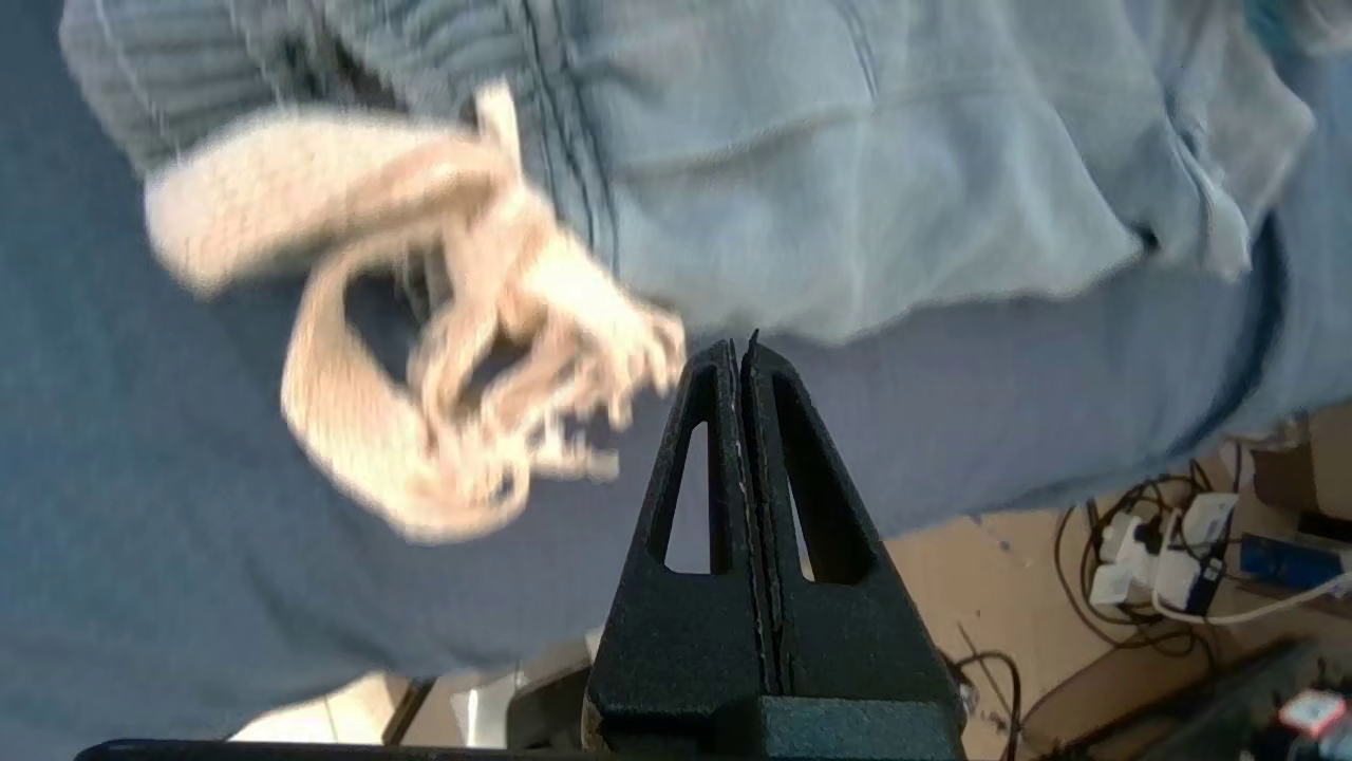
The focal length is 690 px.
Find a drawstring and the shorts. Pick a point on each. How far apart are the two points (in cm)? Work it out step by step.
Drawstring: pixel (453, 348), depth ~ 16.6 cm
Shorts: pixel (867, 180), depth ~ 21.5 cm
Difference in the image plane ~ 12.6 cm
Depth difference = 21.5 - 16.6 = 4.9 cm
Distance = sqrt(difference in the image plane**2 + depth difference**2) = sqrt(12.6**2 + 4.9**2) = 13.5 cm
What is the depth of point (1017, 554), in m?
1.032
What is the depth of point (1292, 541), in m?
1.122
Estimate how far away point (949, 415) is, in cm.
30.7
